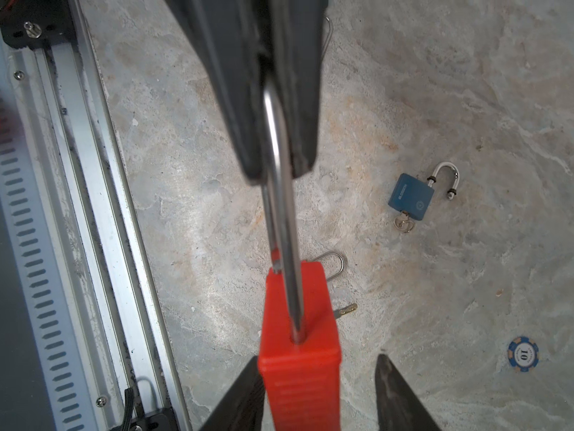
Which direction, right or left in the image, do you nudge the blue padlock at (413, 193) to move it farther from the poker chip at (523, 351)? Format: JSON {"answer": "left"}
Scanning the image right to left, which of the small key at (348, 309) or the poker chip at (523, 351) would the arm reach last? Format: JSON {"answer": "the small key"}
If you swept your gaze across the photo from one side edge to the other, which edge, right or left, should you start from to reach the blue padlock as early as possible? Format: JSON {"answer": "right"}
